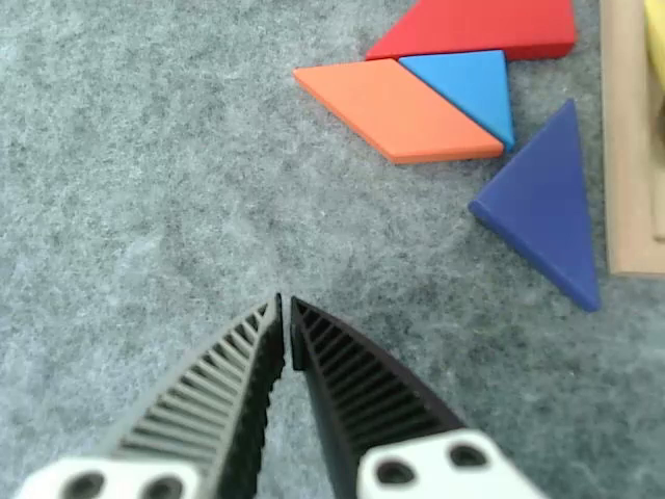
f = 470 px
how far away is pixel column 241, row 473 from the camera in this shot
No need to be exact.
3 in
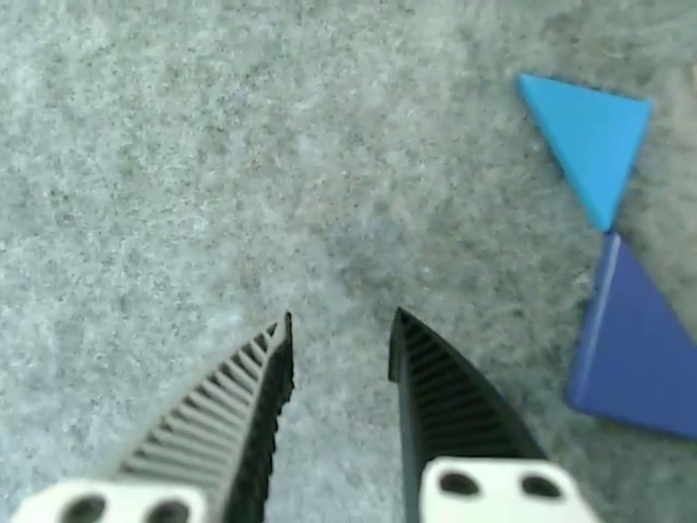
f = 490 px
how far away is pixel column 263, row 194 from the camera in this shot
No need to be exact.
6 in
